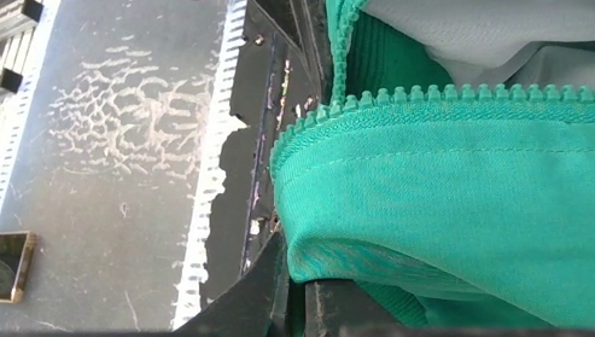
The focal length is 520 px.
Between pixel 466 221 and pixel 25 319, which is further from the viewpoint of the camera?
pixel 25 319

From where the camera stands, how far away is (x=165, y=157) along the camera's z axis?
0.508 meters

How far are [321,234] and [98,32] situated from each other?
2.082ft

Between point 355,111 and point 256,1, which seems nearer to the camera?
point 355,111

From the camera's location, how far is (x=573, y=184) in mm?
97

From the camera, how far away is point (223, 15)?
529 mm

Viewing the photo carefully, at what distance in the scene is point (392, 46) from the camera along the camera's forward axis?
0.505 feet

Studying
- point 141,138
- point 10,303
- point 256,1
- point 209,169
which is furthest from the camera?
point 10,303

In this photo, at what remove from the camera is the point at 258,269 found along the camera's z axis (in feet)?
0.375

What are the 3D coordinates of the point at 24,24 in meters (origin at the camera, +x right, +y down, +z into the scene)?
(-0.393, -0.207, 0.762)

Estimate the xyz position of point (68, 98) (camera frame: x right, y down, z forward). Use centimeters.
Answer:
(-28.0, -8.5, 64.6)

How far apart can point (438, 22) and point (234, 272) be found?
313mm

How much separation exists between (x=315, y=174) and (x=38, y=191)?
59.9 centimetres

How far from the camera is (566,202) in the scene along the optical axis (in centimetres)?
9.7

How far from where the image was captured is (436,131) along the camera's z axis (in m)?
0.101

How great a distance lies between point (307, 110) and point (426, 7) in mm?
290

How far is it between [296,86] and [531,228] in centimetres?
36.3

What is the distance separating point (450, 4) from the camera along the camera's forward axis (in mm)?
142

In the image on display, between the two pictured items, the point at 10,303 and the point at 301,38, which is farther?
the point at 10,303

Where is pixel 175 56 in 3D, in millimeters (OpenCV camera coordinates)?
(-127, -117, 551)

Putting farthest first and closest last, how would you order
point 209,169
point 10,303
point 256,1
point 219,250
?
point 10,303 > point 209,169 > point 219,250 > point 256,1

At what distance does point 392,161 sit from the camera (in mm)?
101

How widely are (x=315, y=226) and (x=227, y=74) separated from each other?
0.412 meters
